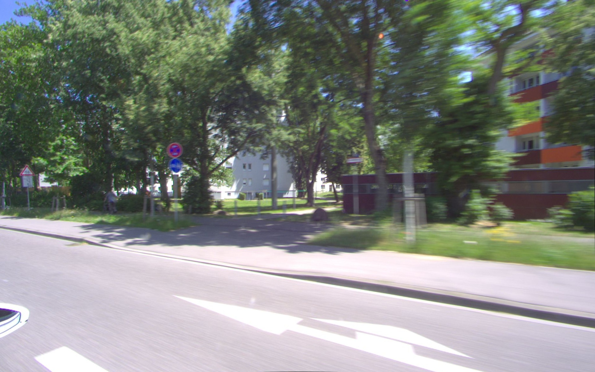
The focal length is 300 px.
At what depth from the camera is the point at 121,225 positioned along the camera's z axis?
1341 centimetres

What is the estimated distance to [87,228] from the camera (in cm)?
1247

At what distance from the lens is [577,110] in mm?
16254

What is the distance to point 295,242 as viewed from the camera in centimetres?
888

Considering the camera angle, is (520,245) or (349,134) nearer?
(520,245)

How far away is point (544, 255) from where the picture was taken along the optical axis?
19.2 feet

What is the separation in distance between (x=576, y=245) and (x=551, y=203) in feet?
28.5

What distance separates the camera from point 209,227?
1252 cm

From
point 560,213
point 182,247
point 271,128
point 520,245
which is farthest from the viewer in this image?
point 271,128

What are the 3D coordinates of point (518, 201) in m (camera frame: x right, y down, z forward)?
(9.75, 0.43, 13.45)

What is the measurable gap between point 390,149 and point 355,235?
15.2 metres

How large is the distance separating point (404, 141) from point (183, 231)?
8567 millimetres

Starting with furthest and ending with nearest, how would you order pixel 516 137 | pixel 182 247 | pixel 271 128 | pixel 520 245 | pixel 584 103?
pixel 516 137
pixel 271 128
pixel 584 103
pixel 182 247
pixel 520 245

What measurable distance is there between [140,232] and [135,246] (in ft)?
8.70

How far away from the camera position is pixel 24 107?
21.8 metres

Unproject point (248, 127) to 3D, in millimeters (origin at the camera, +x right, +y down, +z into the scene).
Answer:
(-2960, -3723, 18325)

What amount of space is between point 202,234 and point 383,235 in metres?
6.35

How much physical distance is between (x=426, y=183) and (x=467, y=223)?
183 inches

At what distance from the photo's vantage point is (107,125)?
75.5ft

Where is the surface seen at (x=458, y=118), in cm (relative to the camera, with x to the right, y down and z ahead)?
(608, -266, 1153)

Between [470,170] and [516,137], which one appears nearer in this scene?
[470,170]

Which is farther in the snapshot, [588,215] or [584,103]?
[584,103]

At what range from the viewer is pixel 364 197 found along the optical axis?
56.5 feet
